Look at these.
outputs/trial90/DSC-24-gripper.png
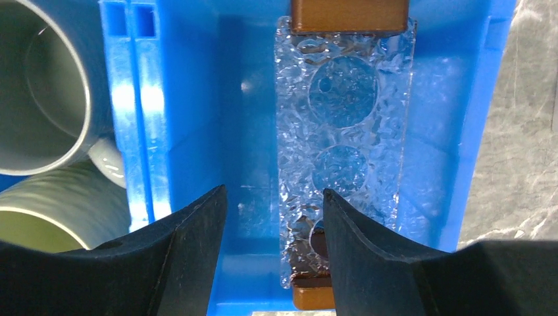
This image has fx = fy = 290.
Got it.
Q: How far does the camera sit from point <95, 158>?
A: About 157 mm from the camera.
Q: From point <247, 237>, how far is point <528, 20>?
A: About 291 mm, straight-line.
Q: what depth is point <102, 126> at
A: Close to 151 mm.
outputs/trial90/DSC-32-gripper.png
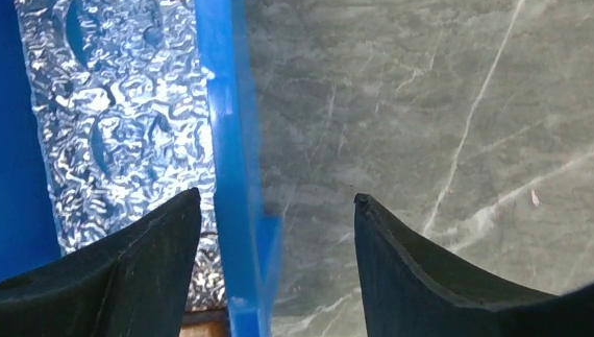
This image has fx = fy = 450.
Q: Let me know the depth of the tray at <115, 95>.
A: I'd say 186 mm.
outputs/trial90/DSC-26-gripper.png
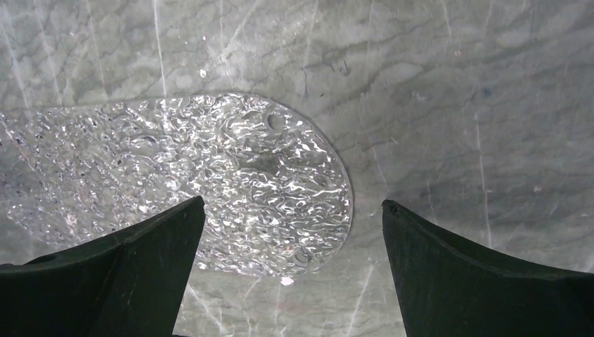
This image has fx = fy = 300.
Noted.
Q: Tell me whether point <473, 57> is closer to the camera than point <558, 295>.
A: No.
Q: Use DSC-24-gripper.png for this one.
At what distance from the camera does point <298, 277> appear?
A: 193 mm from the camera.
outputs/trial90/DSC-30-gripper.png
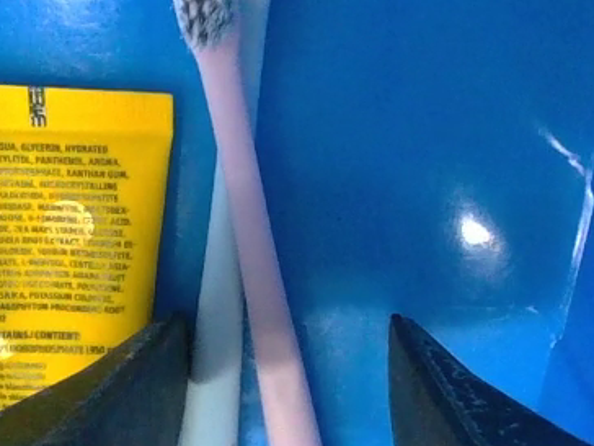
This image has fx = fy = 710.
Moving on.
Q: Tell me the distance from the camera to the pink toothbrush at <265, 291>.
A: 138 mm, roughly.
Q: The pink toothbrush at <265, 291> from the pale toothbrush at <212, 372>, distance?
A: Estimated: 23 mm.
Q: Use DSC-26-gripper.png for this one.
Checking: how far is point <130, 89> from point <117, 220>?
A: I'd say 106 mm.
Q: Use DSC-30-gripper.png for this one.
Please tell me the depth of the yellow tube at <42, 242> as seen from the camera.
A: I'd estimate 128 mm.
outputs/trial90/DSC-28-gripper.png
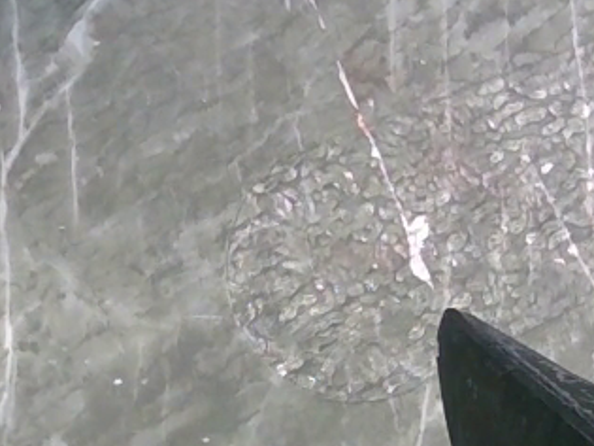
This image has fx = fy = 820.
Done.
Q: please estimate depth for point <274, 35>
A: About 384 mm.
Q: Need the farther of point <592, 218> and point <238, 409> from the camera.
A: Point <592, 218> is the more distant one.
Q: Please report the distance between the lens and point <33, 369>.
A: The camera is 324 mm from point <33, 369>.
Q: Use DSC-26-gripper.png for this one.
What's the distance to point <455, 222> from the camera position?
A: Depth: 145 mm.
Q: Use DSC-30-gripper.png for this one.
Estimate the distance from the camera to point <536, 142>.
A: Approximately 133 mm.
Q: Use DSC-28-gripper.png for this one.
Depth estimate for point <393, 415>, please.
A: Maybe 370 mm.
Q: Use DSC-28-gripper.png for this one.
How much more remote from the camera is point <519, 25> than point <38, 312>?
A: I'd say 100 mm.
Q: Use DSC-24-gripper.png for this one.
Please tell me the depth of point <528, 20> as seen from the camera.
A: Estimated at 220 mm.
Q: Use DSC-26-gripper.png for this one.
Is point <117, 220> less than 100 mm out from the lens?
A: No.
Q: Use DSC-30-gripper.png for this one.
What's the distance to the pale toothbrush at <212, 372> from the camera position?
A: 147 mm.
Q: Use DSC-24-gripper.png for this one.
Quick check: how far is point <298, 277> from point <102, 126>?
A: Looks like 151 mm.
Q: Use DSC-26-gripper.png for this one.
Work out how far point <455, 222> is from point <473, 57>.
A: Around 75 mm, point to point.
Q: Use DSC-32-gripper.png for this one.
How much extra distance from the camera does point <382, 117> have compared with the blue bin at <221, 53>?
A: Around 114 mm, I think.
